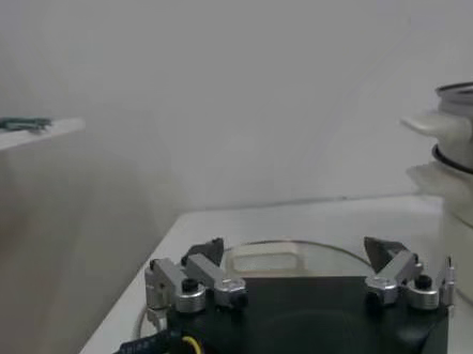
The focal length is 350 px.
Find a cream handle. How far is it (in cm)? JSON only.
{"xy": [448, 127], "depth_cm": 33.2}
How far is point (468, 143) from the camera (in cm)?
33.0
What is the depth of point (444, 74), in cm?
63.6
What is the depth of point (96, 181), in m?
0.699
